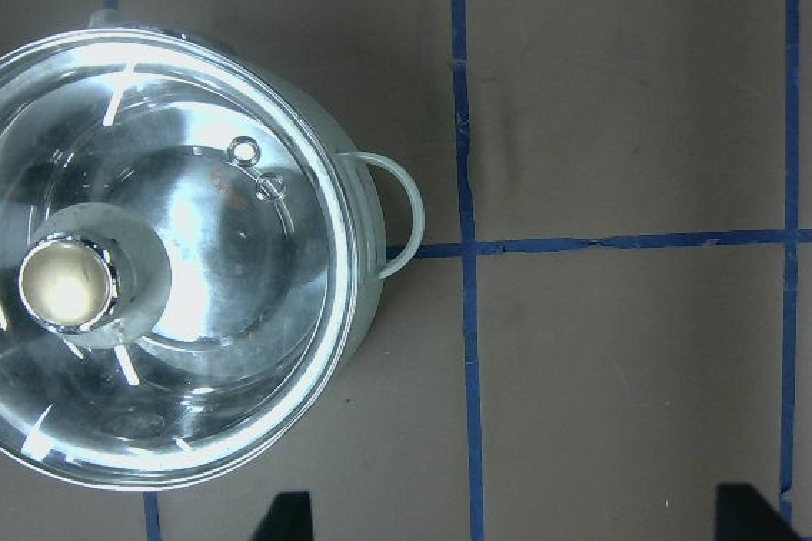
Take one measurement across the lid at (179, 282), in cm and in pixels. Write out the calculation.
Actual size ≈ 23.3 cm
Endpoints: (179, 39), (179, 484)
Size in pixels = 484 - 39 = 445 px
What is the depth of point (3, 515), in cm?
49.5
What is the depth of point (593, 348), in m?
0.49
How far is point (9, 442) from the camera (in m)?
0.35
